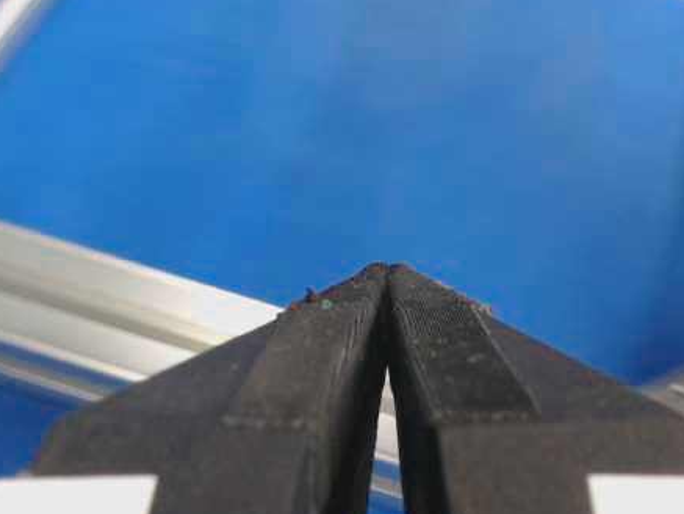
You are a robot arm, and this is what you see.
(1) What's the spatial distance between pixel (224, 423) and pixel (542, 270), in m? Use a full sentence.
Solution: Going straight from pixel (224, 423) to pixel (542, 270) covers 0.21 m.
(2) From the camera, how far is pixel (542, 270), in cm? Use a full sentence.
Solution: From where the picture was taken, pixel (542, 270) is about 28 cm away.
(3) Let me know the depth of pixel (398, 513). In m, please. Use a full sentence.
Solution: Measured from the camera, pixel (398, 513) is 0.24 m away.
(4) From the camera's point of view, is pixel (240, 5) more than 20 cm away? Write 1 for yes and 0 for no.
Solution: 1
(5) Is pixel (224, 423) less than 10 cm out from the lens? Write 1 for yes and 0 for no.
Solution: 1
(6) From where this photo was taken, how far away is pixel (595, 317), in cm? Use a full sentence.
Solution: The z-distance from the camera to pixel (595, 317) is 27 cm.
